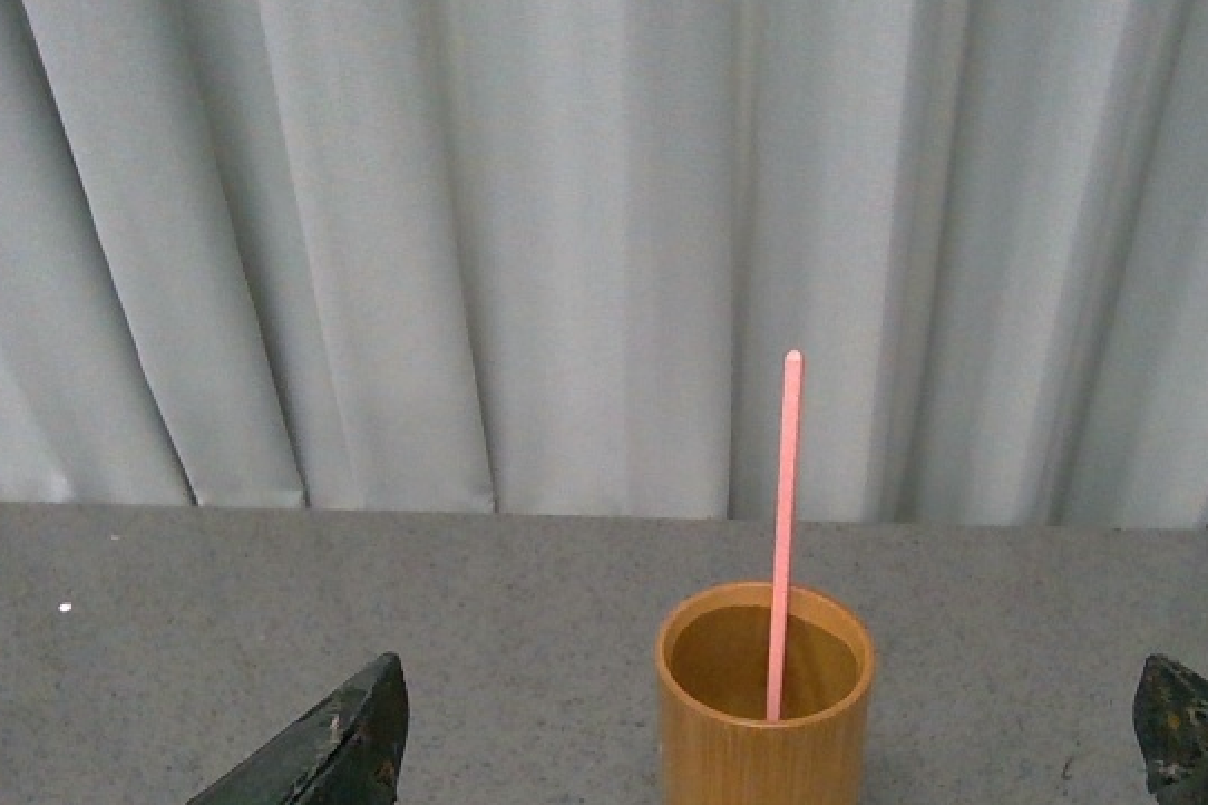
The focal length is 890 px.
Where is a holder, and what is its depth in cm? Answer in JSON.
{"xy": [765, 768], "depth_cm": 31.3}
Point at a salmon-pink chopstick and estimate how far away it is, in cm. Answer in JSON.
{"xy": [783, 518], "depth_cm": 36.1}
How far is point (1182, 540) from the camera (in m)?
0.624
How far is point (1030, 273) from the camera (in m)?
0.571
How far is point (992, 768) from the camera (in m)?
0.447
